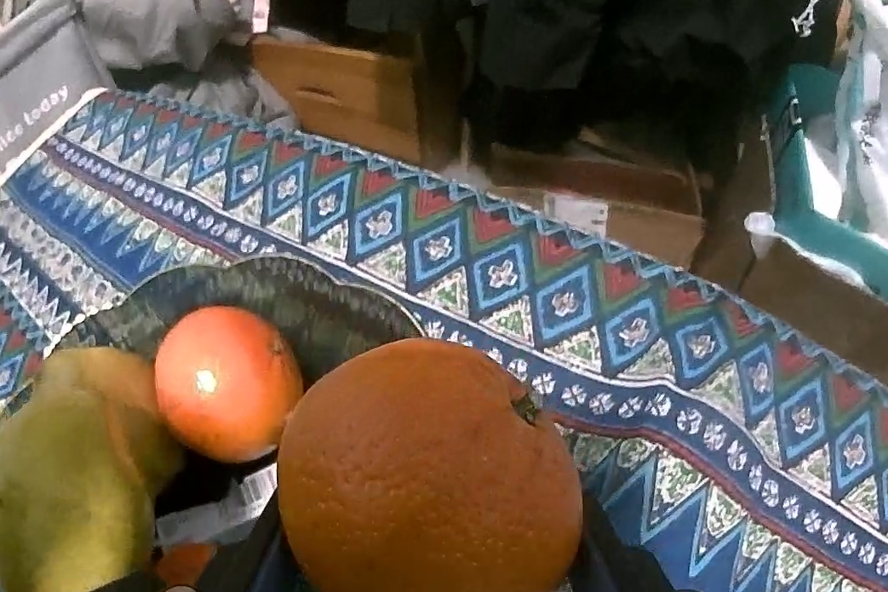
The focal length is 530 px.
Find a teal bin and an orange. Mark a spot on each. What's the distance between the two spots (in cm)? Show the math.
Teal bin: at (807, 90), depth ≈ 36.5 cm
Orange: at (429, 494), depth ≈ 8.0 cm
Gap in the image plane ≈ 46.9 cm
Depth gap = 36.5 - 8.0 = 28.5 cm
Total distance = sqrt(gap in the image plane^2 + depth gap^2) = sqrt(46.9^2 + 28.5^2) = 54.9 cm
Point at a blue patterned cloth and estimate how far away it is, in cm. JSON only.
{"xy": [784, 486], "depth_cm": 19.0}
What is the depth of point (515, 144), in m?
0.669
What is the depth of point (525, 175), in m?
0.641
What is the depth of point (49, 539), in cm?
10.9
